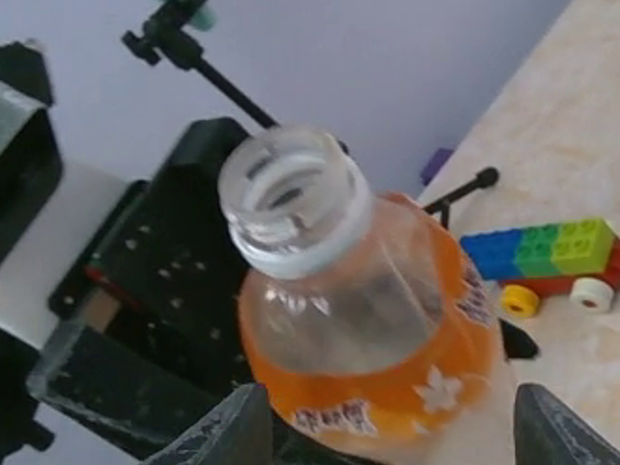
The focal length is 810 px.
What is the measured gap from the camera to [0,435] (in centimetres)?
33.2

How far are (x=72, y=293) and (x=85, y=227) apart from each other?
0.020m

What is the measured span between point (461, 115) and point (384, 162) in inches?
4.03

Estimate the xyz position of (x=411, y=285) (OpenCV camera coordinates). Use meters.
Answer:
(0.023, 0.012, 0.181)

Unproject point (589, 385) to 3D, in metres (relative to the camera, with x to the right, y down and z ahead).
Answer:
(0.181, 0.098, 0.500)

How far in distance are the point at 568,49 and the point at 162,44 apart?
0.402 m

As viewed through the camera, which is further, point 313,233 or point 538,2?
point 538,2

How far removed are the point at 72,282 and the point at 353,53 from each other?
2.005 ft

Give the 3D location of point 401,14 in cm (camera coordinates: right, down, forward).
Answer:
(9.5, -21.8, 82.4)

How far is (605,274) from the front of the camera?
519mm

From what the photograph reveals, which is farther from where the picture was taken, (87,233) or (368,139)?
(368,139)

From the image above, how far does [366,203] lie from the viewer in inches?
6.72

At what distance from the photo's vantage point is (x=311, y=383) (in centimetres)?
18.8

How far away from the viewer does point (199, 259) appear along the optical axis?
25.8cm

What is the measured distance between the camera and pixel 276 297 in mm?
182

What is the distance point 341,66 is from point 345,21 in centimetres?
4.3

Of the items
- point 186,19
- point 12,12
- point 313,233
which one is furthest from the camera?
point 12,12

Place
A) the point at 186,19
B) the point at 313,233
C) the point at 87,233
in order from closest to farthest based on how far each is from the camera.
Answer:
the point at 313,233 < the point at 87,233 < the point at 186,19

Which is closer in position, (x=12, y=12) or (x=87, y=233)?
(x=87, y=233)

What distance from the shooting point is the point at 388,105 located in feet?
2.759

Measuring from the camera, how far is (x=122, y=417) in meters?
0.221

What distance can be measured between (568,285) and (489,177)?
0.187m

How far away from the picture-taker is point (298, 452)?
22.0cm
